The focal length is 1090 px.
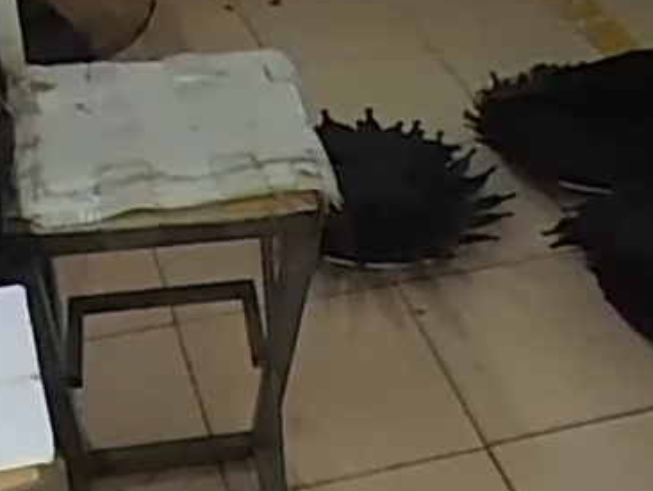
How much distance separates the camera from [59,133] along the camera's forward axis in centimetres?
105.1

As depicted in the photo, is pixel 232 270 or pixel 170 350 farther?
pixel 170 350

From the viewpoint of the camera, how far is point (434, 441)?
1.63 m

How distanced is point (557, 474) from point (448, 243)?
49.0 cm

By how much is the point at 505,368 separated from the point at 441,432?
0.21m

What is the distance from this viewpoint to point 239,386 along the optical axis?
69.40 inches

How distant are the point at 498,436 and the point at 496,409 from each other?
0.06 metres

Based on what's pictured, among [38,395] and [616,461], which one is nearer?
[38,395]

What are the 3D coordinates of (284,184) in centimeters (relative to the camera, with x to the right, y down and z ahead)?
(-3.9, -5.6, 101.3)

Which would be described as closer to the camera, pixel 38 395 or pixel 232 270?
pixel 38 395

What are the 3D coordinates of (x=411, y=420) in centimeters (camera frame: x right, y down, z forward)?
(12.9, 26.7, 165.8)

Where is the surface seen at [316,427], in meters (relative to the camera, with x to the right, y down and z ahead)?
(-0.014, 0.263, 1.564)

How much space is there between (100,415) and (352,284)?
0.49 meters

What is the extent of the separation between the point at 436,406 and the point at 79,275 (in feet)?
2.11

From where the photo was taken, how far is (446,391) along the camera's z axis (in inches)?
68.00

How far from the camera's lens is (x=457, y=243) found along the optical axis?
194.1 cm

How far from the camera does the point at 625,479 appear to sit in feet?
5.27

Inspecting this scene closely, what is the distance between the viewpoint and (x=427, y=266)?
6.308 feet

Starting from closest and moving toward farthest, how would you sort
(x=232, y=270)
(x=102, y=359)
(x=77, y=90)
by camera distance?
(x=77, y=90), (x=232, y=270), (x=102, y=359)

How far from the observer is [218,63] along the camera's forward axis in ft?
3.85

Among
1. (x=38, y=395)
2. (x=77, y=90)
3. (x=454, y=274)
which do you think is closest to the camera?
(x=38, y=395)

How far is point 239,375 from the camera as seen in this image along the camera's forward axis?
1.77m

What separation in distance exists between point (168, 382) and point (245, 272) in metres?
0.46
